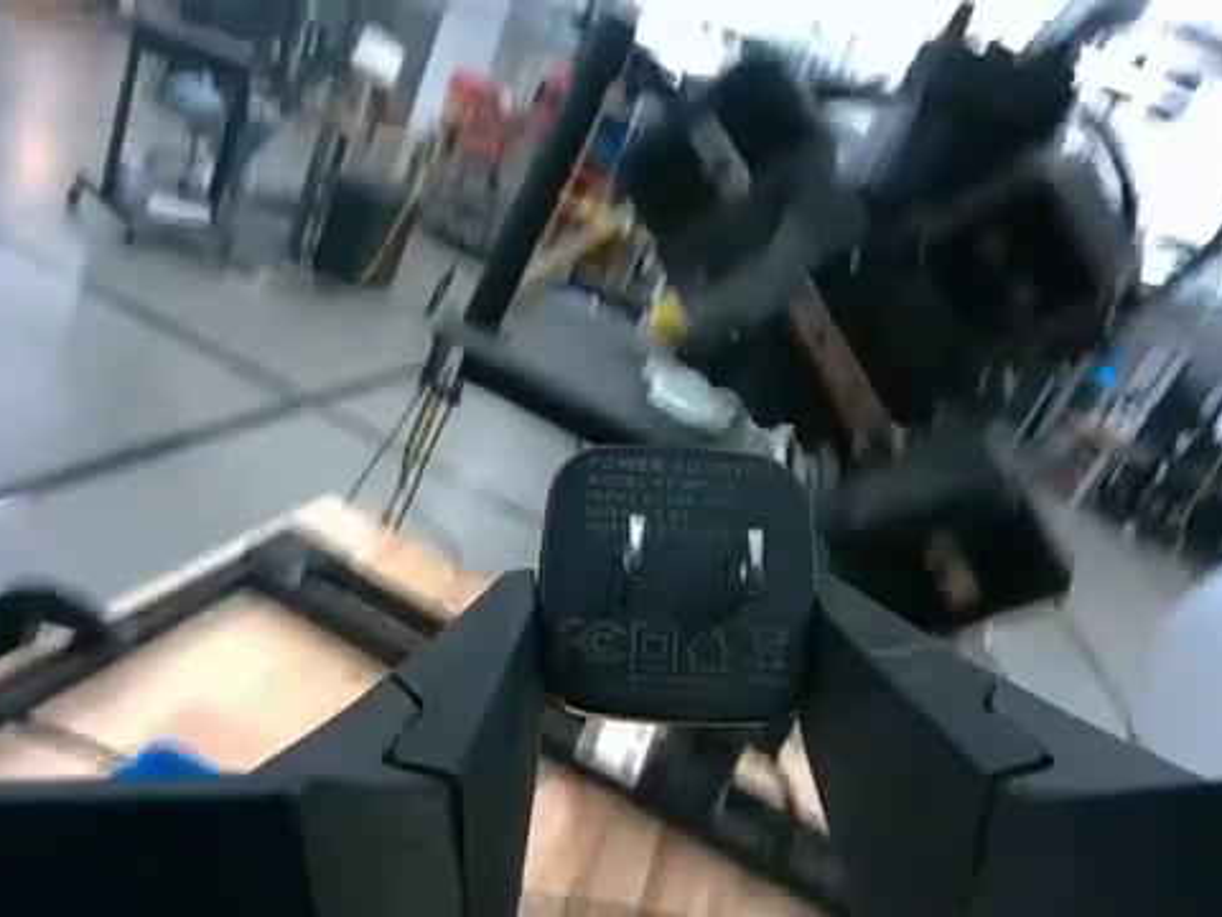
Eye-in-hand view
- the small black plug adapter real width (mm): 33
